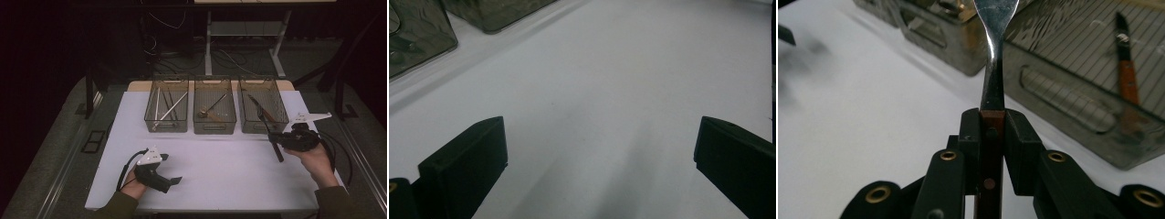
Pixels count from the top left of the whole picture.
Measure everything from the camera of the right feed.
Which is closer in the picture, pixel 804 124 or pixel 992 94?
pixel 992 94

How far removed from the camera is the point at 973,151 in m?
0.072

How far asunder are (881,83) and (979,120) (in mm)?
223

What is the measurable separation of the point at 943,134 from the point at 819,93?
0.200 m

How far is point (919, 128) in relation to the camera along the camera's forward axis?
0.728ft

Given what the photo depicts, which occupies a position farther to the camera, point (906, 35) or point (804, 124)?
point (906, 35)

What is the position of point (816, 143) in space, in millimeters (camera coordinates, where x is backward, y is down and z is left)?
(-231, 40, 182)

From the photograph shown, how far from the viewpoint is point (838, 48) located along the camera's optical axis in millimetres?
326

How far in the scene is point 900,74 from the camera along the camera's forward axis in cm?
27.1

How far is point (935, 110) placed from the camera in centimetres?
23.2

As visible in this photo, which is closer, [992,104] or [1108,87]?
[992,104]

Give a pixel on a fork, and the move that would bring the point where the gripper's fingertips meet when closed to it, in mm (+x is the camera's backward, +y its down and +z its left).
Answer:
(994, 54), offset (8, -35, -3)

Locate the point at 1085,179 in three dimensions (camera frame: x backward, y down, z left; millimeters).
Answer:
(-57, 20, -33)

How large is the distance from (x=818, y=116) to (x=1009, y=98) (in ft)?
0.799

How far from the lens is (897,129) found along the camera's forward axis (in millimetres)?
225

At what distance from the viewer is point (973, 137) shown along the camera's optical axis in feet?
0.242

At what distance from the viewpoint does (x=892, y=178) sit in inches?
7.68

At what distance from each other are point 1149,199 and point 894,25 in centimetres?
36.7
